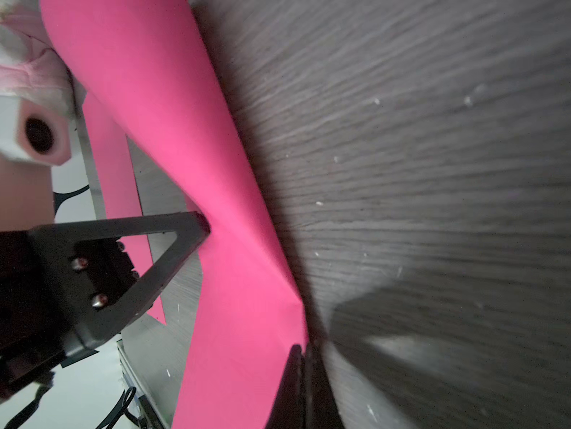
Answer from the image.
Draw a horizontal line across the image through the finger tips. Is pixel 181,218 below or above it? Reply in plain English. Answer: Pixel 181,218 appears above the finger tips in the image.
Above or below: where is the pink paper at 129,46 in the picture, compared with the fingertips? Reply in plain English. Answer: In the picture, the pink paper at 129,46 is above the fingertips.
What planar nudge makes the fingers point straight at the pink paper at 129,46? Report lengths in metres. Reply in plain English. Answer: That's 0.075 m to the left and 0.103 m up.
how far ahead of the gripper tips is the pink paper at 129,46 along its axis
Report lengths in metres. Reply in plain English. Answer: Something like 0.055 m.
